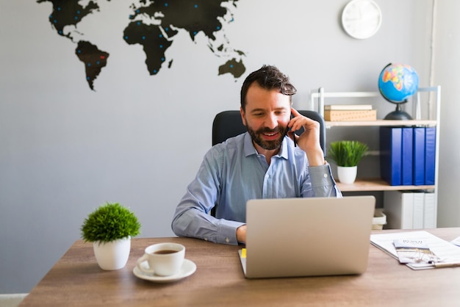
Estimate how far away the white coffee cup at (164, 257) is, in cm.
106.2
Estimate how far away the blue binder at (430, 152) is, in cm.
248.6
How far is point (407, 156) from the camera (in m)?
2.496
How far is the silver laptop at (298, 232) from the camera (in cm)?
103.8
